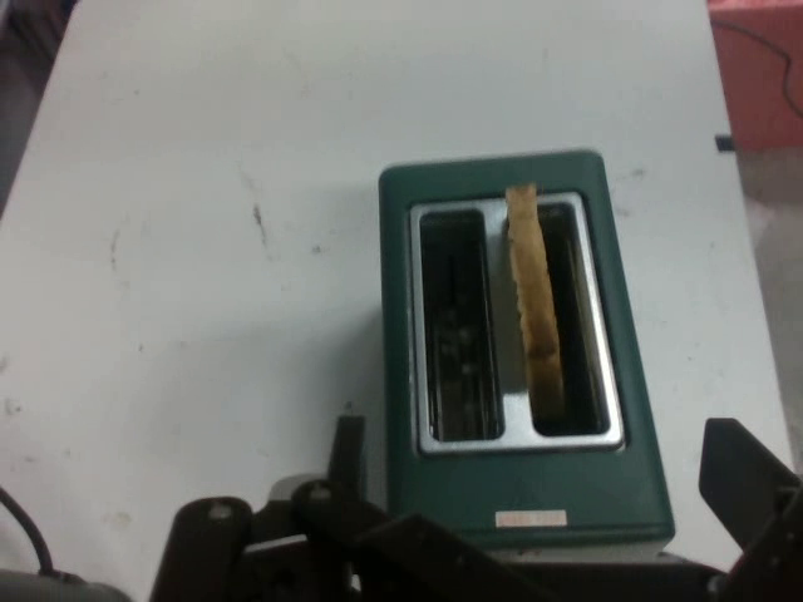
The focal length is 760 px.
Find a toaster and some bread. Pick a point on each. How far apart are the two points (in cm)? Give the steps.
Toaster: pixel (399, 314), depth ≈ 39.1 cm
Bread: pixel (537, 314), depth ≈ 33.0 cm
Offset in the image plane ≈ 6.0 cm
Depth offset = 39.1 − 33.0 = 6.1 cm
Straight-line distance = √(offset in the image plane² + depth offset²) = √(6.0² + 6.1²) = 8.6 cm
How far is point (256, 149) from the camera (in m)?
0.661
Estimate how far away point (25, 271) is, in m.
0.619
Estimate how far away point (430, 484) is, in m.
0.346
